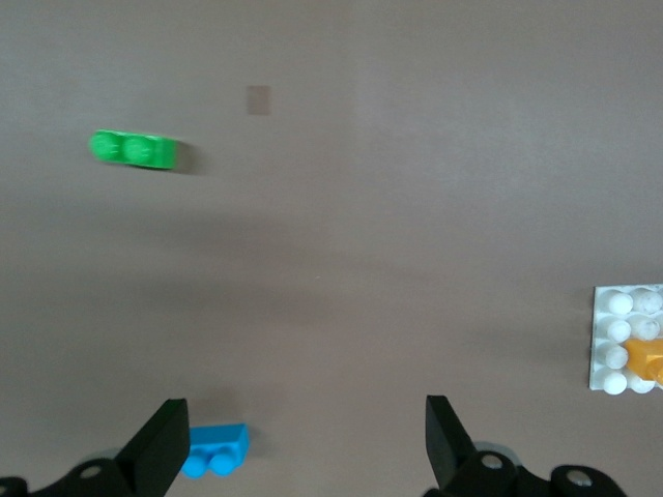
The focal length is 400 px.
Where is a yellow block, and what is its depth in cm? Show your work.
Position in the image: (646, 359)
Opposite edges: (643, 341), (643, 379)
Span in the image = 379 - 341 = 38 px
Real span: about 4.1 cm
Distance = focal length * real span / span in the image = 400 * 4.1 / 38 = 43.2 cm
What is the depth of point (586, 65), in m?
0.412
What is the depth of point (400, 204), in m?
0.441
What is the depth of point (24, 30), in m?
0.413
